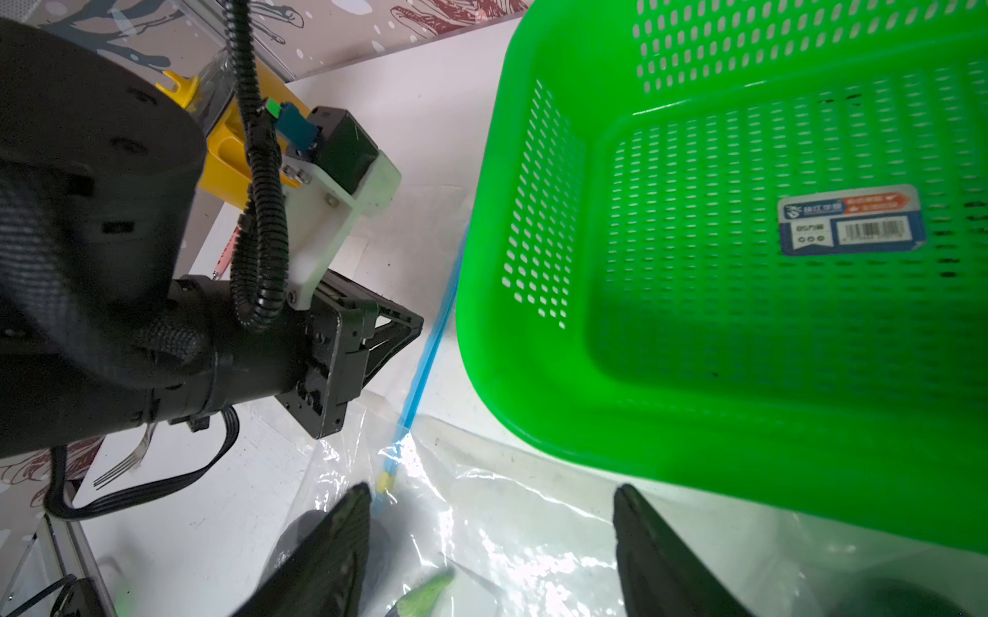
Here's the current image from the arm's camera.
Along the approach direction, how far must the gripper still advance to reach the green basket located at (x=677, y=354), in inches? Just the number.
4.2

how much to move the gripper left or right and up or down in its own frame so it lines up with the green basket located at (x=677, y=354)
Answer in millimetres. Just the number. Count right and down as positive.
107, 27

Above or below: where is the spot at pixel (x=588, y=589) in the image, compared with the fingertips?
below

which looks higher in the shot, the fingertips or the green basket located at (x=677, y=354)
the green basket located at (x=677, y=354)

